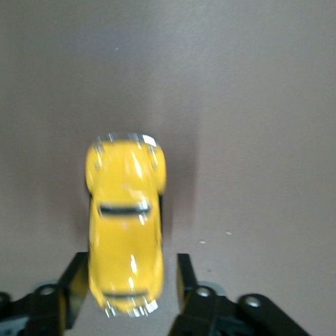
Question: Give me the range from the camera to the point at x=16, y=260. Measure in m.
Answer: Approximately 0.169 m.

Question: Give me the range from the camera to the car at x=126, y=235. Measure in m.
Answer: Approximately 0.135 m.

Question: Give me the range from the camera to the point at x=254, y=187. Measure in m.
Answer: Approximately 0.184 m.

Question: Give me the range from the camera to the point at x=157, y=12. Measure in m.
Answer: Approximately 0.167 m.

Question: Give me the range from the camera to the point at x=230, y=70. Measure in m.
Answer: Approximately 0.176 m.

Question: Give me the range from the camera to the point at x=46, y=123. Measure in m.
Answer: Approximately 0.164 m.

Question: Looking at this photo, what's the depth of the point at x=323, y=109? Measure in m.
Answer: 0.185 m, roughly.

